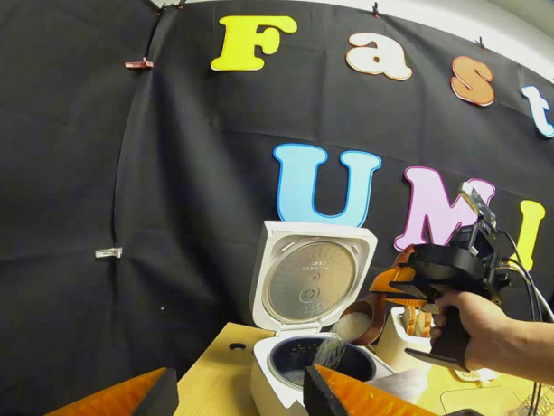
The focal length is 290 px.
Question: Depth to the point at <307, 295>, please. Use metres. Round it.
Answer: around 0.55 m

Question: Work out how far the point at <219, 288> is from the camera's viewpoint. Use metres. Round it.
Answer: around 0.90 m

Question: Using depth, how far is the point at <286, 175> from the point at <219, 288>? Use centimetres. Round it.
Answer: around 47 cm

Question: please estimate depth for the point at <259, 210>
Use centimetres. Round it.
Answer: around 90 cm

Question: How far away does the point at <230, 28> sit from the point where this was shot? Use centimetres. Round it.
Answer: around 87 cm

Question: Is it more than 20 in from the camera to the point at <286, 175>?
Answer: yep

